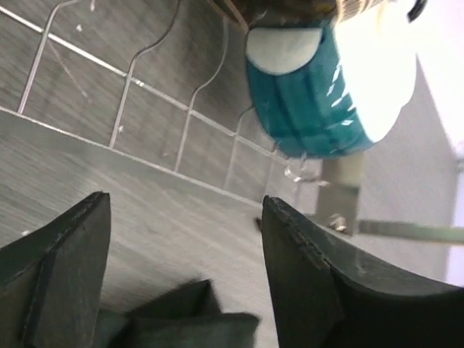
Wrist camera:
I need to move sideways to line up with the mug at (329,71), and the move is 7.0 centimeters to the right.
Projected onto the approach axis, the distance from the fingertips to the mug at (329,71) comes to 8.1 centimeters.
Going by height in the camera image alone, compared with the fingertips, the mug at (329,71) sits higher.
